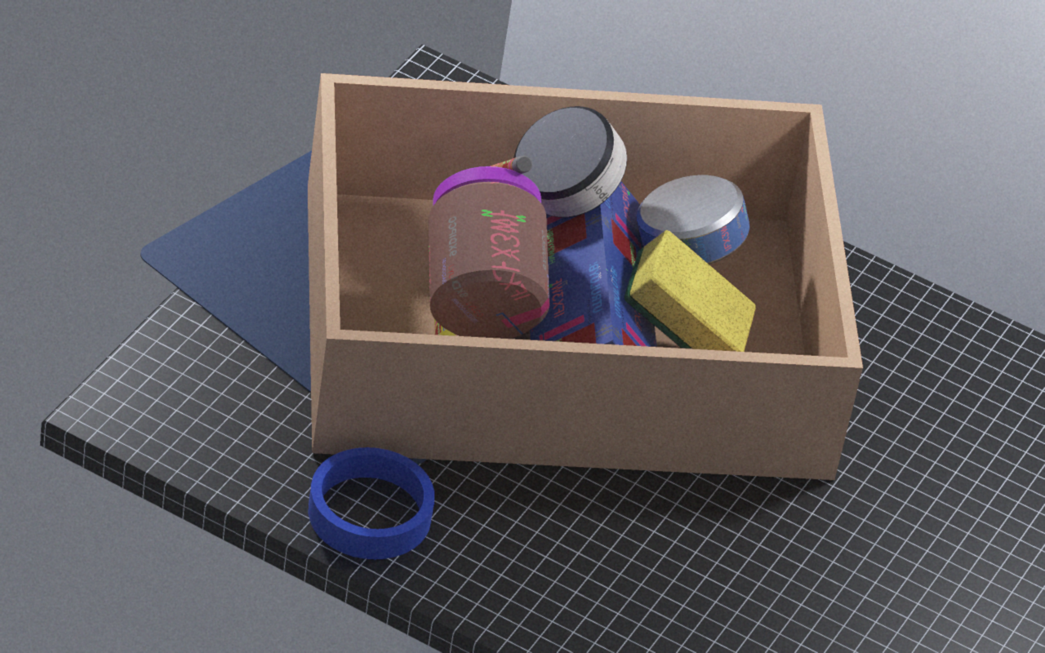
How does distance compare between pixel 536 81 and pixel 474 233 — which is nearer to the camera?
pixel 474 233

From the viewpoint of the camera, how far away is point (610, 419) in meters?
3.067

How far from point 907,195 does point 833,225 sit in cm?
38.7

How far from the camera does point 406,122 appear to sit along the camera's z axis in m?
3.237

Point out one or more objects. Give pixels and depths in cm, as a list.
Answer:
- sponge (688, 298): 311.4 cm

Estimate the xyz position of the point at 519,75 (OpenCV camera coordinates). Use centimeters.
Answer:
(-0.3, -22.6, 368.1)

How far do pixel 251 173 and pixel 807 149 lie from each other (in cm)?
131.7

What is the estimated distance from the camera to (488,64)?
4.646 meters

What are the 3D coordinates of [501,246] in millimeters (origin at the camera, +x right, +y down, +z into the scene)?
(-16, -60, 3048)

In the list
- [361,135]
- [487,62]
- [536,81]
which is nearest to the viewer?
[361,135]

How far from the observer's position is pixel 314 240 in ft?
10.420

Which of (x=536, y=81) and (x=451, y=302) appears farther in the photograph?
(x=536, y=81)

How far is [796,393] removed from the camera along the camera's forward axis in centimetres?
305.8

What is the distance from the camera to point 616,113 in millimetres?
3241

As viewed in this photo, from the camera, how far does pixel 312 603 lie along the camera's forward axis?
401.5 cm

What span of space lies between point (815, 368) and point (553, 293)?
219 millimetres

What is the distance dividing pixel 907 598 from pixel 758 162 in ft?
1.386

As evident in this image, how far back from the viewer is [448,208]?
3.081 meters
